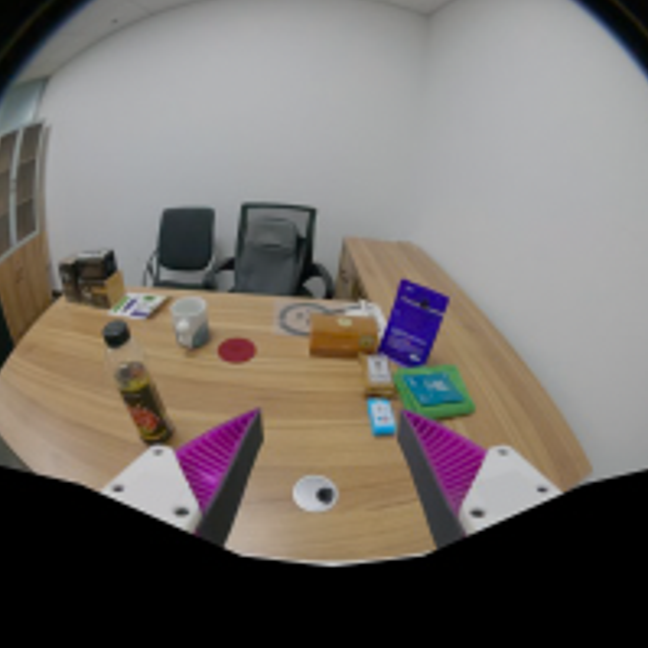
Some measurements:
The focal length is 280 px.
Give the depth of point (183,288) relative to the camera. I need it in cm. Just the number. 157.0
Give the depth of the round reddish plate at pixel (245,353) relative to the camera. I need it in cm. Just the number. 64.1
Give the depth of the tan box at pixel (343,330) relative to the camera. I need it in cm. Just the number. 63.4
Give the depth of the pale cup at pixel (190,327) relative to the camera. I need it in cm. Just the number. 57.6
